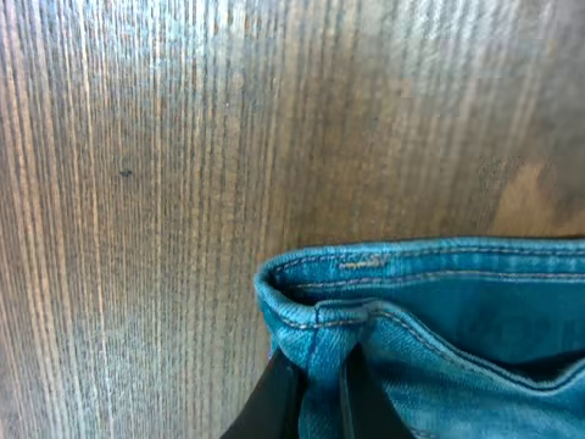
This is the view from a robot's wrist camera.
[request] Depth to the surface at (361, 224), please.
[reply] 9.8 centimetres.
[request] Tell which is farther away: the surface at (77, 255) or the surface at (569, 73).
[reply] The surface at (77, 255).
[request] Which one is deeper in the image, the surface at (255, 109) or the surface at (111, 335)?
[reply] The surface at (111, 335).
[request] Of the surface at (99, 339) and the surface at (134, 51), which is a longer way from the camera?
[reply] The surface at (99, 339).
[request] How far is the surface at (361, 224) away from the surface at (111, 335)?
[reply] 7.9 centimetres.
